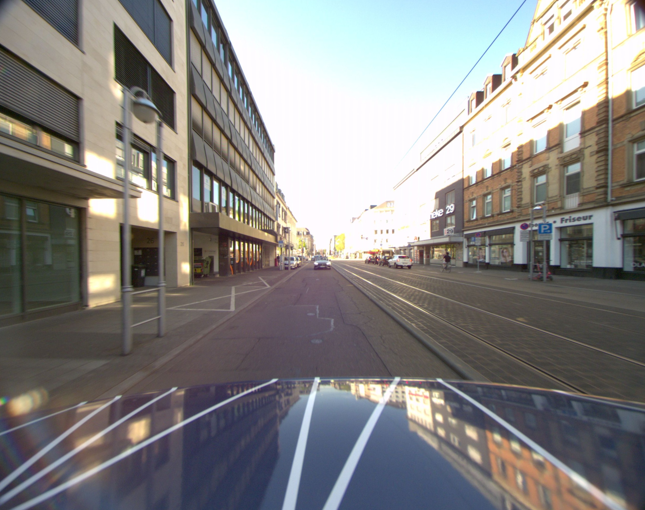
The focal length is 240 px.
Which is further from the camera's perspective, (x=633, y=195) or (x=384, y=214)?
(x=384, y=214)

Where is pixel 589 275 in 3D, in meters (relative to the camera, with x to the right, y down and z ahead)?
(16.19, 1.24, 14.76)

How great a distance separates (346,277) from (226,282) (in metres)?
7.57

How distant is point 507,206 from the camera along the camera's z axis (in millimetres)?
21636

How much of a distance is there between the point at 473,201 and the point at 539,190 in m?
8.21

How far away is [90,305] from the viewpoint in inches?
263

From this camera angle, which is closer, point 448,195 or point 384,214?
point 448,195

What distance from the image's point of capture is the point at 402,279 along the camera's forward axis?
46.3ft

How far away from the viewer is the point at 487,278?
1602 centimetres

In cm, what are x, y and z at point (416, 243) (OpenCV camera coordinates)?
(1453, -168, 3702)

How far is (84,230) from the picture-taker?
258 inches

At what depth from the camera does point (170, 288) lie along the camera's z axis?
10813 millimetres

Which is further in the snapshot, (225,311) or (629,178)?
(629,178)

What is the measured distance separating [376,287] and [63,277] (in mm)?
11138

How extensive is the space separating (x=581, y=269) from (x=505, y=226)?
714 centimetres

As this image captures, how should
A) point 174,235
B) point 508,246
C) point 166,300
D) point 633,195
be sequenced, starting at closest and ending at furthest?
point 166,300
point 174,235
point 633,195
point 508,246

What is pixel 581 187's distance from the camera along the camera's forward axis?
15.2 meters

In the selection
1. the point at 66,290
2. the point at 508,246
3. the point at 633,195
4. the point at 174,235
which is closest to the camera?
the point at 66,290

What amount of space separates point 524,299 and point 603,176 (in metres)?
12.7

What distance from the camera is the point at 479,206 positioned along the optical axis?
25.0 meters

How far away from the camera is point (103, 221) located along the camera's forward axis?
715 cm

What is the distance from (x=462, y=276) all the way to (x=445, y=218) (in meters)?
16.6

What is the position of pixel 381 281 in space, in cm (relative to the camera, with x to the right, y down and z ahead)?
(324, 148, 1317)
